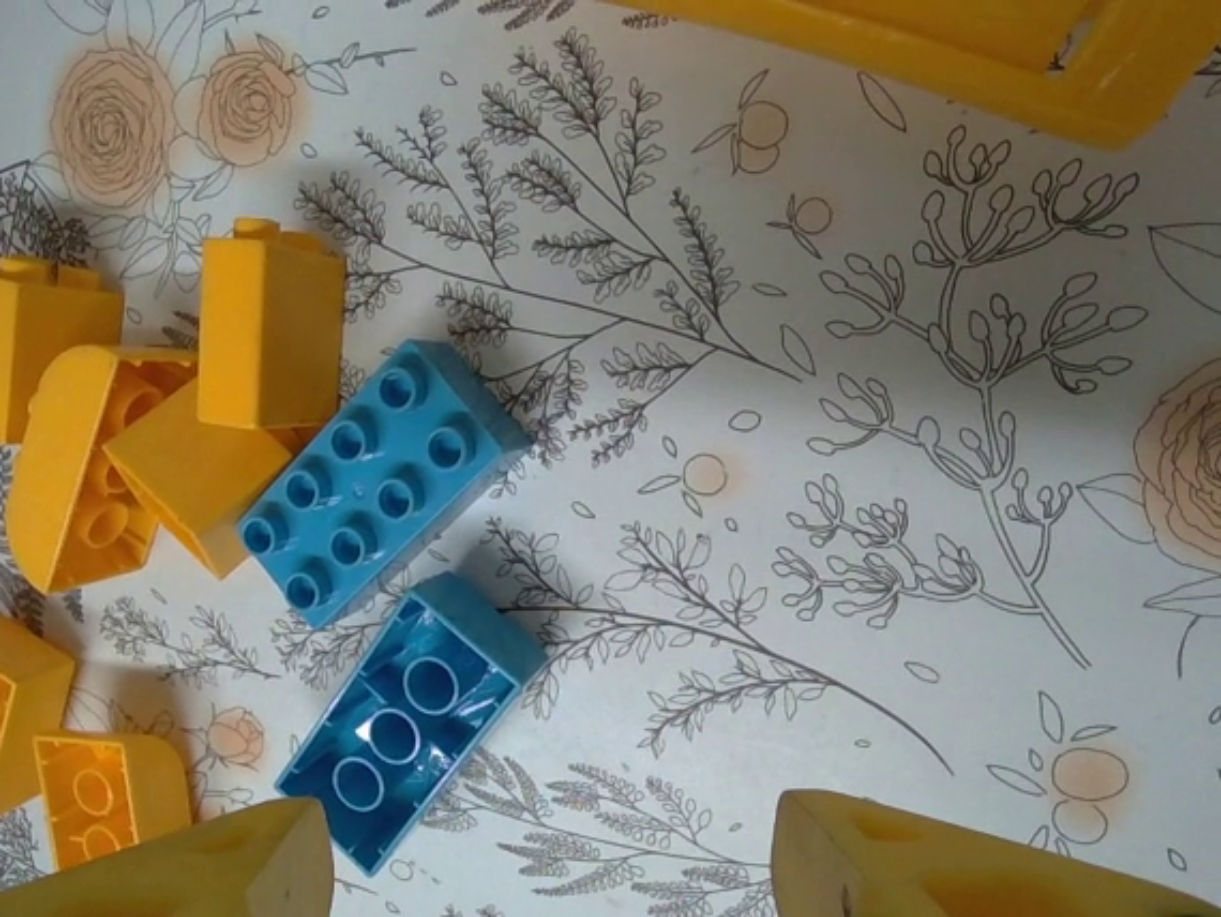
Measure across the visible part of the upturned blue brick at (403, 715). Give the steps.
True size ≈ 3.2 cm
Edge pixels: (353, 675), (462, 762)
Apparent size = √((462 - 353)² + (762 - 675)²) = 139 px
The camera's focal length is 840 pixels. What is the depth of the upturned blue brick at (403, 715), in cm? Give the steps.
Depth = focal length × true size / apparent size = 840 × 3.2 / 139 = 19.3 cm
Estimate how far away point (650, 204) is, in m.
0.17
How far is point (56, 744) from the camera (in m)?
0.22
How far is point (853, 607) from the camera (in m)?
0.17
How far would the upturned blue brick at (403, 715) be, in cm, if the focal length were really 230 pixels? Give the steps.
Depth = focal length × true size / apparent size = 230 × 3.2 / 139 = 5.3 cm
